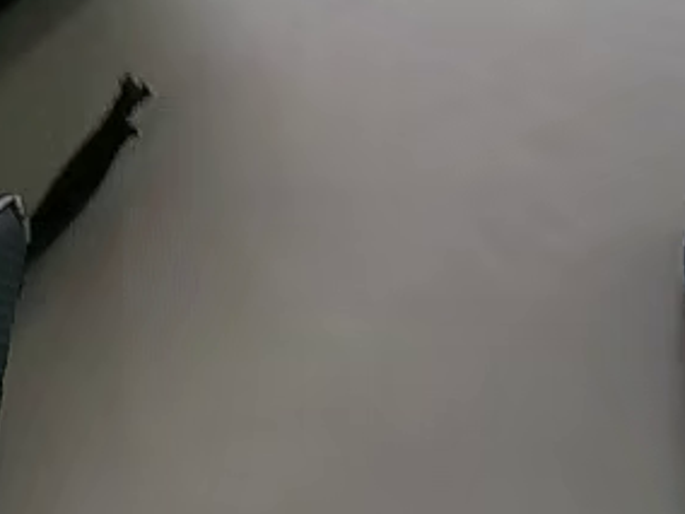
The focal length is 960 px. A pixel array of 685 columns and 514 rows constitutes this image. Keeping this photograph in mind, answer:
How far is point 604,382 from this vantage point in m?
0.098

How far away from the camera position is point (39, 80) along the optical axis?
11.7 cm

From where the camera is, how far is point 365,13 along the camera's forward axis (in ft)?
0.393

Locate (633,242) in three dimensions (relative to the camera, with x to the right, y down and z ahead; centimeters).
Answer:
(3.0, -0.2, 10.4)

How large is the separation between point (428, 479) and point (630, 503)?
1.8cm

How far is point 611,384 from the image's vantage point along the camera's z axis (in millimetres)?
98

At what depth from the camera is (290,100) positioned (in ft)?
0.375

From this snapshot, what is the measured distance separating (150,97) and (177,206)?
0.016m

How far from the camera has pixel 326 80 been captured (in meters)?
0.116

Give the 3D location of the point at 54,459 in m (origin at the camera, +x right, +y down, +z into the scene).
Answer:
(-0.028, 0.020, 0.095)

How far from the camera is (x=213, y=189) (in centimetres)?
10.9

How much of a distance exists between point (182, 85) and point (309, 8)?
1.9 cm

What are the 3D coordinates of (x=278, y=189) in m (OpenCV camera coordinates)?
(-0.007, -0.008, 0.109)

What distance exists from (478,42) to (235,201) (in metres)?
0.036

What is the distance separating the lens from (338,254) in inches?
4.13

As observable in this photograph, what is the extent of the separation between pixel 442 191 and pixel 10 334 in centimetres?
5.0

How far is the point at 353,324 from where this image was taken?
101 mm
